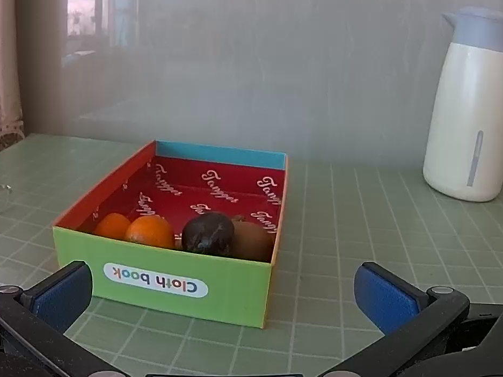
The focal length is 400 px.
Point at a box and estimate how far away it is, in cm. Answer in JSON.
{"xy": [175, 181], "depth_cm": 52.6}
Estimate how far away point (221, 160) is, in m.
0.508
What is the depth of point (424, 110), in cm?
60.8
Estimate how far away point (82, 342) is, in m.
0.260
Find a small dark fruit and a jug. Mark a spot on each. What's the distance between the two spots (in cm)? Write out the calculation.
Small dark fruit: at (208, 234), depth ≈ 29.4 cm
Jug: at (473, 118), depth ≈ 47.1 cm
Offset across the image ≈ 37.2 cm
Depth offset = 47.1 - 29.4 = 17.7 cm
Straight-line distance = √(offset across the image² + depth offset²) = √(37.2² + 17.7²) = 41.2 cm
